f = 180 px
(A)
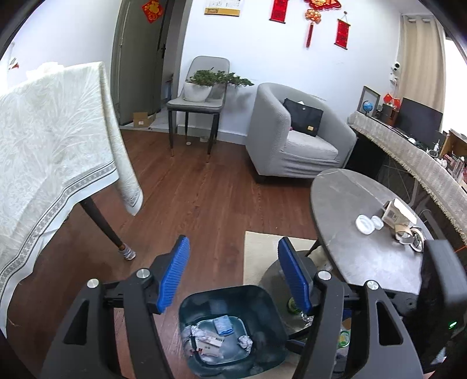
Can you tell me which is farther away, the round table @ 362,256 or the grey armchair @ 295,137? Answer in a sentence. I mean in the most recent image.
I'd go with the grey armchair.
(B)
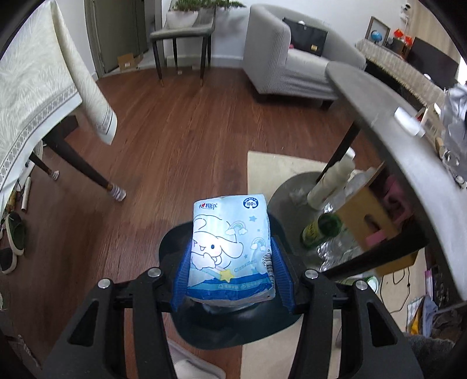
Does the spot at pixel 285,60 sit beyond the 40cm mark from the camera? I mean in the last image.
Yes
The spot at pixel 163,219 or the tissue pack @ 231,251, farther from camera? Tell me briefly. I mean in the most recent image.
The spot at pixel 163,219, I'd say.
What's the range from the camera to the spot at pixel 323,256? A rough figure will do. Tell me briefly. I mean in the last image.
Depth: 42cm.
